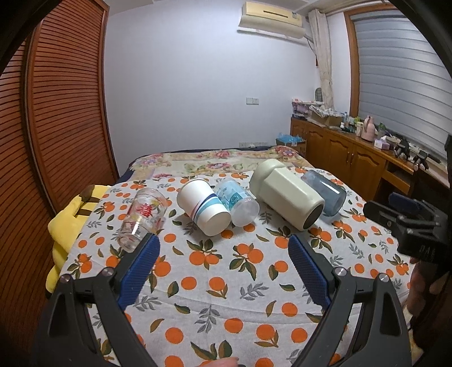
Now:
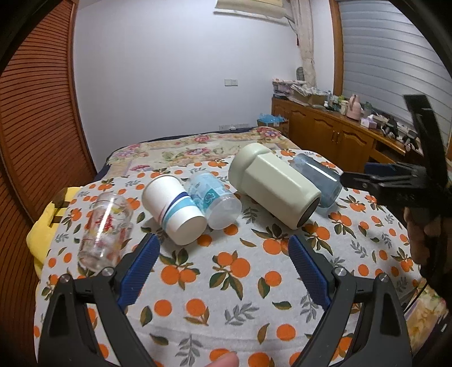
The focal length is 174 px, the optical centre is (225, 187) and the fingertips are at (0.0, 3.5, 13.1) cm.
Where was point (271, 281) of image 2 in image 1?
[280, 268]
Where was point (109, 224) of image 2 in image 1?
[149, 213]
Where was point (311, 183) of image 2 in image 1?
[316, 193]
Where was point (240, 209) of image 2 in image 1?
[257, 212]
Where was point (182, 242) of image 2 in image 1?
[210, 233]
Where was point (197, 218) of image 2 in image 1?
[224, 213]
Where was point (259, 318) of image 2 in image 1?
[268, 296]
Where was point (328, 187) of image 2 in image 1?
[333, 199]
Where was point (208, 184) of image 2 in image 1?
[233, 189]
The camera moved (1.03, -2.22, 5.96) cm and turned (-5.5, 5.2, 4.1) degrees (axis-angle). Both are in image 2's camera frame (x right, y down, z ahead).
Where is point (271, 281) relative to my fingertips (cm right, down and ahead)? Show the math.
In image 1: (280, 268)
Lens distortion: too large to triangulate
Estimated depth: about 17.8 cm
Right of the camera: about 5.5 cm
Down from the camera: about 11.1 cm
Offset = (right, down, depth) - fingertips = (5.5, 11.1, 17.8) - (0.0, 3.5, 13.1) = (5.5, 7.6, 4.7) cm
If I closed now, would that point be between the fingertips? no
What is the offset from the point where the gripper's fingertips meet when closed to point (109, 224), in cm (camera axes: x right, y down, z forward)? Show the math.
In image 1: (149, 213)
Lens distortion: too large to triangulate
Estimated depth: about 18.4 cm
Right of the camera: about -14.8 cm
Down from the camera: about 4.8 cm
Offset = (right, down, depth) - fingertips = (-14.8, 4.8, 18.4) - (0.0, 3.5, 13.1) = (-14.8, 1.3, 5.3) cm
If I closed now, would that point be between the fingertips? no
